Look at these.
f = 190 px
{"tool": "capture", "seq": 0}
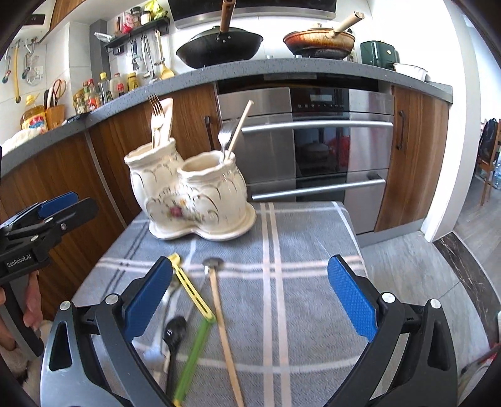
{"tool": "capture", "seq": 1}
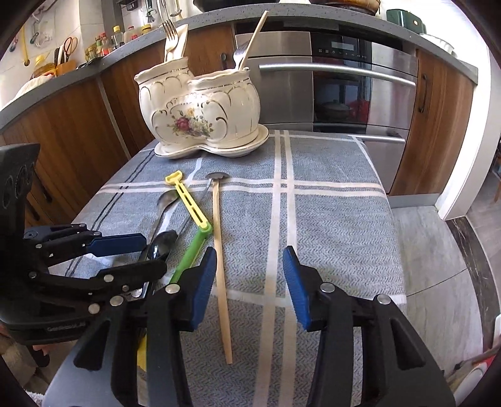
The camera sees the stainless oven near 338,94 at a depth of 0.454 m.
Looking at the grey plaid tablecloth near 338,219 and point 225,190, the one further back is point 225,190.
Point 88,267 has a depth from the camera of 0.154 m.
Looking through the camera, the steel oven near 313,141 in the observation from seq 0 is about 0.540 m away.
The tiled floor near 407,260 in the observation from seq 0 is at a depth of 0.685 m.
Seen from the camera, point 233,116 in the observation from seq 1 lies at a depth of 0.209 m.
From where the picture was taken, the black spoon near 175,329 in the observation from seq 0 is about 0.169 m away.
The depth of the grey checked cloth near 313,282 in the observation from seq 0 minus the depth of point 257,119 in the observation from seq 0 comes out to -0.295 m.
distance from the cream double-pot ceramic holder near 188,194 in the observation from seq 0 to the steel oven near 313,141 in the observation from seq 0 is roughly 0.446 m
